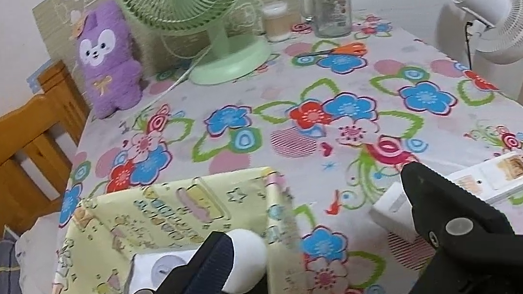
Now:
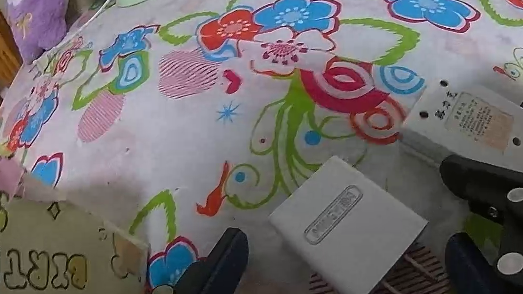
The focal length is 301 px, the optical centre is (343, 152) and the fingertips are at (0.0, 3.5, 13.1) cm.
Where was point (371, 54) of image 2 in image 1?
[399, 132]
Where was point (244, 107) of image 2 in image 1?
[338, 163]
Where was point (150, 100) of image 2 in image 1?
[272, 159]
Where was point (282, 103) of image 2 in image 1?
[359, 160]
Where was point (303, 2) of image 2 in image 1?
[352, 99]
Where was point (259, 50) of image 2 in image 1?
[337, 131]
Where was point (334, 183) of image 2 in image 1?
[397, 191]
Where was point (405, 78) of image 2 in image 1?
[418, 144]
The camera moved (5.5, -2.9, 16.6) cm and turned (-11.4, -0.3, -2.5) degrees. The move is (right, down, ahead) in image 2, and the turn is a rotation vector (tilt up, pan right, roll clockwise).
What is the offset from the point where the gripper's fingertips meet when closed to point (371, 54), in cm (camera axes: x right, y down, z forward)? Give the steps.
In image 1: (399, 132)
Lens distortion: small
Without the rotation = (399, 132) rotated by (11.4, 0.3, 2.5) degrees = (405, 73)
Parallax in x = 405 − 371 = 34 px
Pixels from centre = 405 − 343 = 62 px
Depth = (focal length × move right − pixels from centre × move ahead) / parallax = (301 × 5.5 − 62 × 16.6) / 34 = (1655.5 − 1029.2) / 34 = 626.3 / 34 = 18.4 cm
Right of the camera ≈ 1.8 cm
Down from the camera ≈ -6.3 cm
Offset = (right, down, depth) − fingertips = (1.8, -6.3, 18.4) − (0.0, 3.5, 13.1) = (1.8, -9.8, 5.3) cm
Between the fingers? no
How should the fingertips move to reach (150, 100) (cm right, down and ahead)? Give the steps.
In image 1: (272, 159)
Lens distortion: too large to triangulate
Depth by eye ≈ 17.8 cm
Right of the camera ≈ -13.6 cm
Down from the camera ≈ -3.7 cm
Offset = (right, down, depth) − fingertips = (-13.6, -3.7, 17.8) − (0.0, 3.5, 13.1) = (-13.6, -7.2, 4.7) cm
Between the fingers? no
